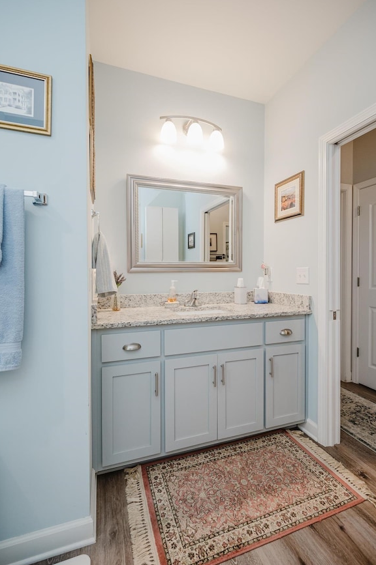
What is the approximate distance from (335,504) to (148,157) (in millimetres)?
2454

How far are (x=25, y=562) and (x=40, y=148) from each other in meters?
1.65

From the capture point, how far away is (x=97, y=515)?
1.32 meters

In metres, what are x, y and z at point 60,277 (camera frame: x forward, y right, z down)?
(1.15, -0.53, -0.02)

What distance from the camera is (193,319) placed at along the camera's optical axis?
165cm

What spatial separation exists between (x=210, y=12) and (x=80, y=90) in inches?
42.7

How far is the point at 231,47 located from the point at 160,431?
2530 mm

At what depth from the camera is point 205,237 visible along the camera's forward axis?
2324 mm

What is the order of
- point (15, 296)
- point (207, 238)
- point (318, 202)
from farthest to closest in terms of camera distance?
point (207, 238) > point (318, 202) > point (15, 296)

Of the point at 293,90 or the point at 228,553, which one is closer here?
the point at 228,553

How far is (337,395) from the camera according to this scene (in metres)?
1.86

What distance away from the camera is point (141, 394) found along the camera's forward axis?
158cm

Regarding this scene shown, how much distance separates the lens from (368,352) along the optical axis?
106 inches

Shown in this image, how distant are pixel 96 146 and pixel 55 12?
2.98 ft

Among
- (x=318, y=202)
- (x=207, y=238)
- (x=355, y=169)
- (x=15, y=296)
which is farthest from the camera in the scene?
(x=355, y=169)

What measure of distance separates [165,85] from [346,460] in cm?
295

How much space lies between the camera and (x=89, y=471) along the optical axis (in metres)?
1.20

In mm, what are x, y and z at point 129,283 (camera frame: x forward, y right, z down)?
(2104, -445, 5)

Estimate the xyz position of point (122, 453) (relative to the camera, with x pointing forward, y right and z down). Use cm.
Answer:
(155, -37, 96)

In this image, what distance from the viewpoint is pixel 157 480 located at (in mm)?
1533

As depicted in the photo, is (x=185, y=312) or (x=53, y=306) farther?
(x=185, y=312)

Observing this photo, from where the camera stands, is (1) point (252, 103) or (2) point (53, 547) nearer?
(2) point (53, 547)

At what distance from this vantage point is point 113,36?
5.89 ft
